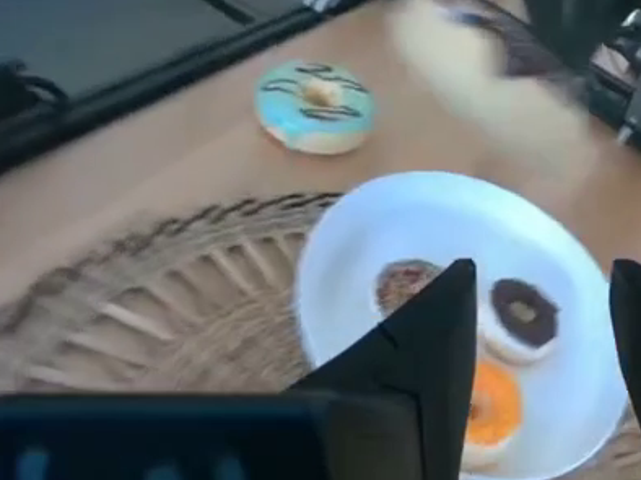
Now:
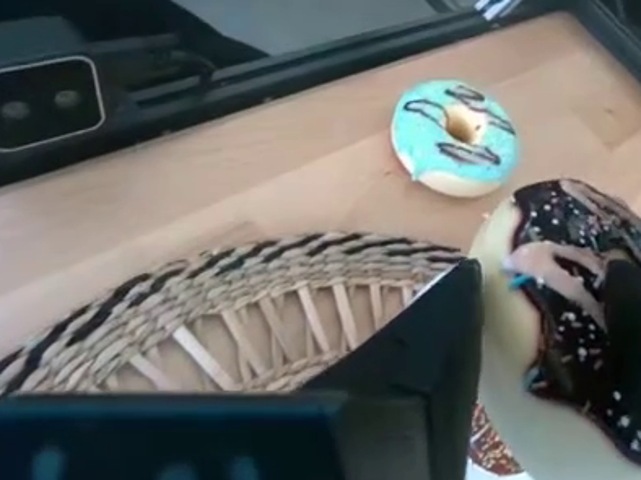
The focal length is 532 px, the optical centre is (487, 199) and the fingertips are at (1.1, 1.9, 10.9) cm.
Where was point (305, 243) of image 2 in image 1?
[205, 214]
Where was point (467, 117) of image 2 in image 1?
[321, 86]
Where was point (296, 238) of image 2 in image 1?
[196, 212]
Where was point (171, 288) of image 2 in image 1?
[88, 274]
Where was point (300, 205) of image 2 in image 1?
[190, 189]
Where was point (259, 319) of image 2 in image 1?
[181, 282]
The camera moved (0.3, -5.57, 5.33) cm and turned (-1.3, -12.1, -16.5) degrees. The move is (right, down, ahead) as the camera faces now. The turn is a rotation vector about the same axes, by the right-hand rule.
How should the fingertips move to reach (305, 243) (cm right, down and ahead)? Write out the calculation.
Same point in image 1: (205, 214)
Lens distortion: small
Corrected for the turn = (205, 214) rotated by (1.3, 12.1, 16.5) degrees = (343, 142)
Shift in y = 142 − 243 = -101 px
Pixels from centre = 142 − 199 = -57 px
Depth = (focal length × move down − pixels from centre × move ahead) ÷ shift = (532 × (-5.57) − (-57) × 5.33) ÷ (-101) = (-2963.24 − (-303.81)) ÷ (-101) = -2659.43 ÷ (-101) = 26.3 cm
Right of the camera = (x − centre x) × depth ÷ focal length = (305 − 487) × 26.3 ÷ 532 = -9.0 cm
Down from the camera = (y − centre y) × depth ÷ focal length = (243 − 199) × 26.3 ÷ 532 = 2.2 cm
Offset = (right, down, depth) − fingertips = (-9.0, 2.2, 26.3) − (1.1, 1.9, 10.9) = (-10.1, 0.3, 15.4) cm
Between the fingers? no
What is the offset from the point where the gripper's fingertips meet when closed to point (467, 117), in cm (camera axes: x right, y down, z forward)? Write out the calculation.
Same point in image 1: (321, 86)
Lens distortion: small
Corrected for the turn = (321, 86) rotated by (1.3, 12.1, 16.5) degrees = (475, 52)
Shift in y = 52 − 117 = -65 px
Pixels from centre = 52 − 199 = -147 px
Depth = (focal length × move down − pixels from centre × move ahead) ÷ shift = (532 × (-5.57) − (-147) × 5.33) ÷ (-65) = (-2963.24 − (-783.51)) ÷ (-65) = -2179.73 ÷ (-65) = 33.5 cm
Right of the camera = (x − centre x) × depth ÷ focal length = (467 − 487) × 33.5 ÷ 532 = -1.3 cm
Down from the camera = (y − centre y) × depth ÷ focal length = (117 − 199) × 33.5 ÷ 532 = -5.2 cm
Offset = (right, down, depth) − fingertips = (-1.3, -5.2, 33.5) − (1.1, 1.9, 10.9) = (-2.4, -7.1, 22.6) cm
Between the fingers? no
